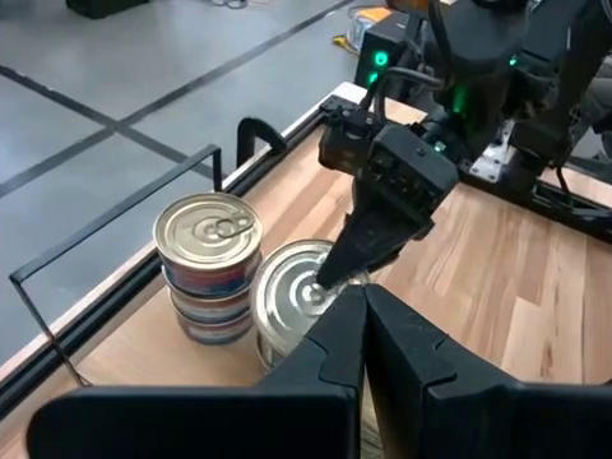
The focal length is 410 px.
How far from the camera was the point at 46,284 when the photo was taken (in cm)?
155.8

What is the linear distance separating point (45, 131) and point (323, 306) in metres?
2.364

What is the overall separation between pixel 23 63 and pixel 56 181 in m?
1.204

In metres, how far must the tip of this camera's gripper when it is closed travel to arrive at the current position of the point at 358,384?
0.049

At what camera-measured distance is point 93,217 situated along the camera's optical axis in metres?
1.805

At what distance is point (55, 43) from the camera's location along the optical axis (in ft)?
9.300

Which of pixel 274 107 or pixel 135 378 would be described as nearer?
pixel 135 378

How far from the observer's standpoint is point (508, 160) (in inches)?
29.25

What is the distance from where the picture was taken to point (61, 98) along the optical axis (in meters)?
2.396

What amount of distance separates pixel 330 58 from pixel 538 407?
11.296 ft

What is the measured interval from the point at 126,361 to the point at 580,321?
1.856 ft

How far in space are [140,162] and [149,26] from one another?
1685mm

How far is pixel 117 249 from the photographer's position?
170.3 cm

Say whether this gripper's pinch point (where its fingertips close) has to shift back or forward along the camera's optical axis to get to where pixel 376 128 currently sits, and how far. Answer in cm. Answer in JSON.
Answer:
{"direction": "forward", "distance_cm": 20.6}

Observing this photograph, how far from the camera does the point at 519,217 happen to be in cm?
67.8

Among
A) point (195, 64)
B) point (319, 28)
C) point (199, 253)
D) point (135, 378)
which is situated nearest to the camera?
point (199, 253)

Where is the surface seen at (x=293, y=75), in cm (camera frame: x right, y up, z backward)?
(-8.1, 108.6, -293.5)

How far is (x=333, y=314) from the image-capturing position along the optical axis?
0.085 meters

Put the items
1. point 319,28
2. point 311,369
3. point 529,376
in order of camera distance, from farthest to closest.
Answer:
point 319,28, point 529,376, point 311,369

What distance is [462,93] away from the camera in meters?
0.281

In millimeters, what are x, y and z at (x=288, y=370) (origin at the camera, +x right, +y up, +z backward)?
(-3, -21, -62)

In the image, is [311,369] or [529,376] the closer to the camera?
[311,369]

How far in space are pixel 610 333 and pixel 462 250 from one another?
0.220m

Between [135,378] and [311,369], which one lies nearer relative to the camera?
[311,369]

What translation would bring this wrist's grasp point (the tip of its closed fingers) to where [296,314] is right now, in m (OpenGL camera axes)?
(-0.023, -0.041, -0.191)

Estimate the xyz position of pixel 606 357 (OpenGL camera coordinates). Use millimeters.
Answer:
(381, -163, -497)

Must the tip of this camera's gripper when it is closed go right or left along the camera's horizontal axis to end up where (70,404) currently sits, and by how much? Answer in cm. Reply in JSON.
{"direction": "left", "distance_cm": 3.6}
